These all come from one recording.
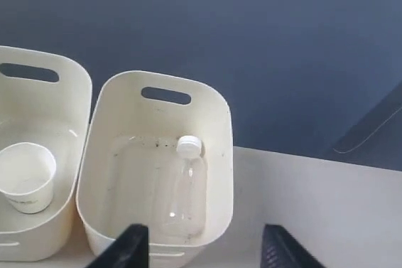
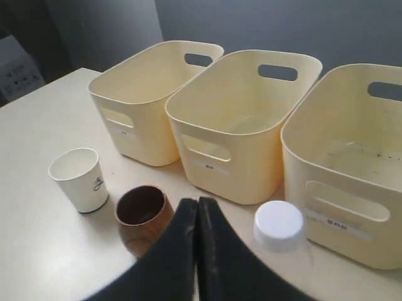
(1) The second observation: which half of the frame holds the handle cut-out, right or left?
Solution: Right.
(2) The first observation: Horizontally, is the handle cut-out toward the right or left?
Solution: Left.
